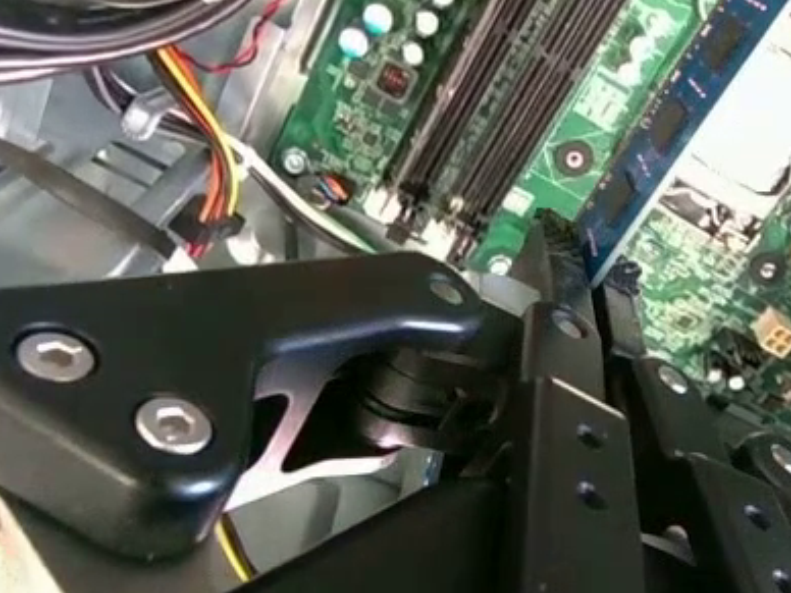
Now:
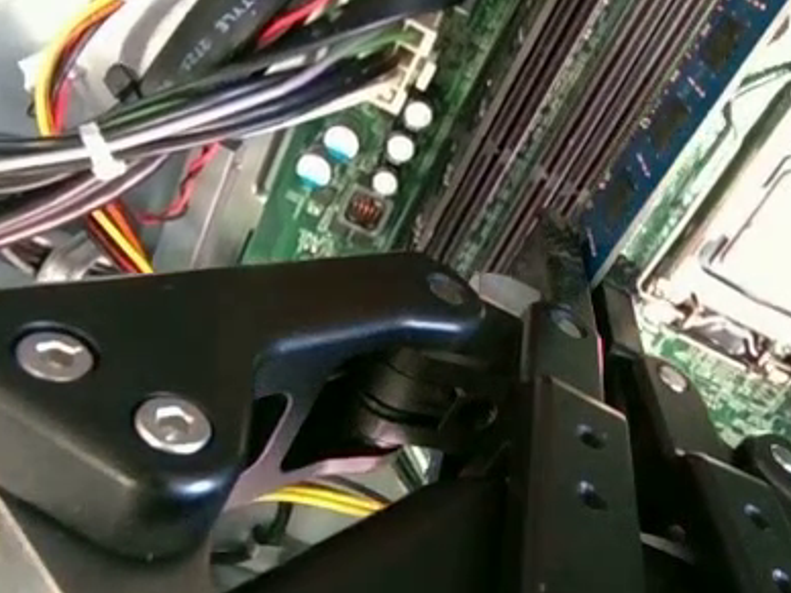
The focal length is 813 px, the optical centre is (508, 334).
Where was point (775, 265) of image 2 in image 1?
[734, 143]
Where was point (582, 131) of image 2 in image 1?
[575, 16]
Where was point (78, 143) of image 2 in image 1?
out of view
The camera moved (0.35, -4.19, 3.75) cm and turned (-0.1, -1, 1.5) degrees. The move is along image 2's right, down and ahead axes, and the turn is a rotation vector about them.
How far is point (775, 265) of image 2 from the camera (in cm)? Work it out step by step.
Same point in image 1: (734, 143)
Lens distortion: small
With the camera's turn undone = (734, 143) rotated by (0.1, 1, -1.5) degrees = (744, 134)
Disparity in y = 134 − 265 = -131 px
Pixels from centre = 134 − 334 = -200 px
Depth = (focal length × move down − pixels from centre × move ahead) / disparity = (813 × (-4.19) − (-200) × 3.75) / (-131) = (-3406.47 − (-750)) / (-131) = -2656.47 / (-131) = 20.3 cm
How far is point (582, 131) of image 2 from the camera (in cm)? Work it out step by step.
Same point in image 1: (575, 16)
Lens distortion: small
With the camera's turn undone = (575, 16) rotated by (0.1, 1, -1.5) degrees = (581, 12)
Disparity in y = 12 − 131 = -119 px
Pixels from centre = 12 − 334 = -322 px
Depth = (focal length × move down − pixels from centre × move ahead) / disparity = (813 × (-4.19) − (-322) × 3.75) / (-119) = (-3406.47 − (-1207.5)) / (-119) = -2198.97 / (-119) = 18.5 cm
